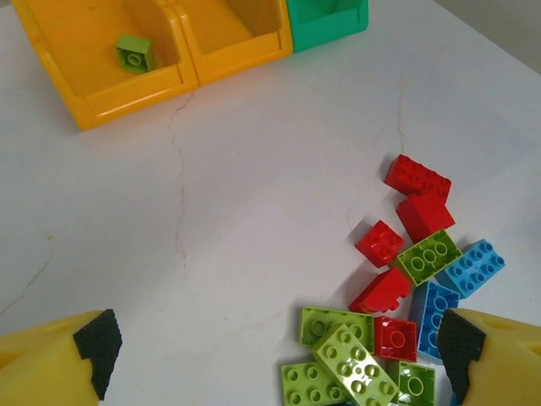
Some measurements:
Q: Suppose a fan blew on the small lime green brick at (136,52) from the side that faces away from the centre of the picture. Which way would it get pushed, left or right?
A: right B: left
A: A
Q: After spinning the image half a turn, is the light blue brick at (479,262) on the left-hand side?
A: yes B: no
A: A
Q: Someone told to hand over the right one of the long lime green brick at (428,257) and the small lime green brick at (136,52), as seen in this photo, gives the long lime green brick at (428,257). Was that wrong?
A: no B: yes
A: A
Q: To get the long lime green brick at (428,257) out of the picture by the longest sideways route, do I slide it right or left?
A: left B: right
A: A
Q: To crop the light blue brick at (479,262) out of the photo while keeping the small lime green brick at (136,52), which edge should you trim from: top or bottom?
A: top B: bottom
A: B
